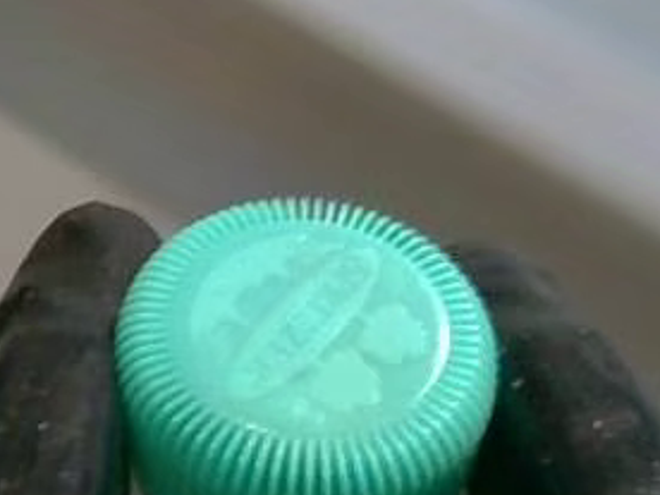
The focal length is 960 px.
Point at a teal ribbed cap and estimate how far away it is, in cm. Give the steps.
Location: (307, 381)
Edge pixels: (123, 395), (496, 395)
Apparent size = 496 - 123 = 373 px
True size: about 2.8 cm
Distance = focal length * true size / apparent size = 960 * 2.8 / 373 = 7.2 cm
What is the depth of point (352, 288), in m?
0.08
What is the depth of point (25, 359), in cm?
7.0
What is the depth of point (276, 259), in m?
0.08
